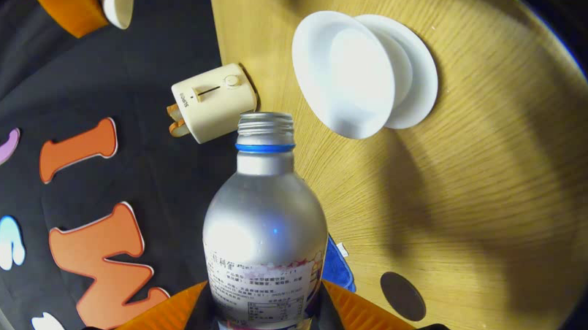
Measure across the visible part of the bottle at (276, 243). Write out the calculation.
Real span ≈ 5.3 cm
Opposite edges: (204, 243), (326, 243)
Span in the image = 326 − 204 = 122 px
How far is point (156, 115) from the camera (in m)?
0.530
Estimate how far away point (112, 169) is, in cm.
46.9
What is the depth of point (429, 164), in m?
0.127
